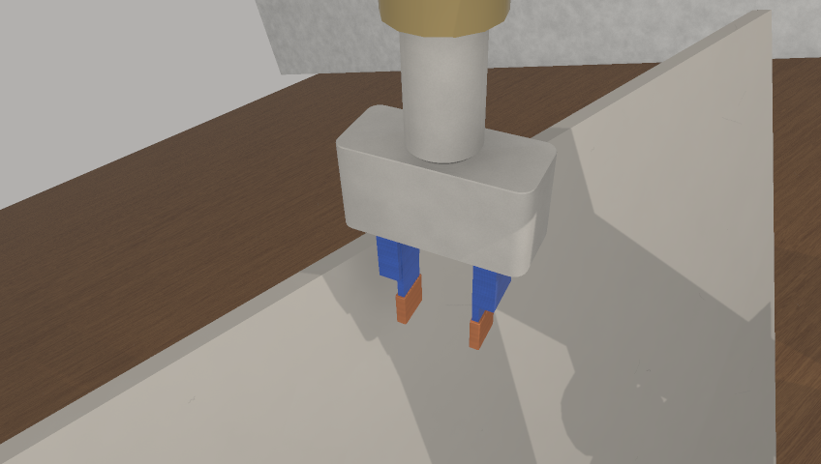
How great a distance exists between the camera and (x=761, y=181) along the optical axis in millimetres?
779

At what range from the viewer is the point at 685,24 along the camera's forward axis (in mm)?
2995

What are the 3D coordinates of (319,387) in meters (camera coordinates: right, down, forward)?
(-0.063, 0.109, 0.473)

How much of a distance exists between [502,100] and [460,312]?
9.332 ft

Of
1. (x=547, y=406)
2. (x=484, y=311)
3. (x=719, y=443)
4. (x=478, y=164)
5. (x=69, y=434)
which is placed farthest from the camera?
(x=719, y=443)

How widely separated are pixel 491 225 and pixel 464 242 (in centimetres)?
2.3

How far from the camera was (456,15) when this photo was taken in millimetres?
290

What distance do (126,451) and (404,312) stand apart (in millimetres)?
190

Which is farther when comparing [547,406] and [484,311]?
[547,406]

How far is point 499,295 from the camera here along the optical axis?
41.3 cm

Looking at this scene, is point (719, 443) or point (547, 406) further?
point (719, 443)

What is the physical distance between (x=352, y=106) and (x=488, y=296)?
352.7 centimetres

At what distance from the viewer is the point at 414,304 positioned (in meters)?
0.471

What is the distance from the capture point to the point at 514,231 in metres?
0.352

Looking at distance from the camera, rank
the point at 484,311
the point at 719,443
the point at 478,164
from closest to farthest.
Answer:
the point at 478,164
the point at 484,311
the point at 719,443

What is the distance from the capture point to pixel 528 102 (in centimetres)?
313.6

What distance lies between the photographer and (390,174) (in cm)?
36.7

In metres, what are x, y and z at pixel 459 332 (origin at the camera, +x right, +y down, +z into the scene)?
(0.039, 0.081, 0.543)

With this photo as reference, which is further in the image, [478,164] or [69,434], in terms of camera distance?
[69,434]

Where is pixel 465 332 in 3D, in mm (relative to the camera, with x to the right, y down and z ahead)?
(44, 81, 547)

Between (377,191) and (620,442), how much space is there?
495 millimetres

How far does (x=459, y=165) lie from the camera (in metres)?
0.355

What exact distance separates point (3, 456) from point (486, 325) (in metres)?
0.289
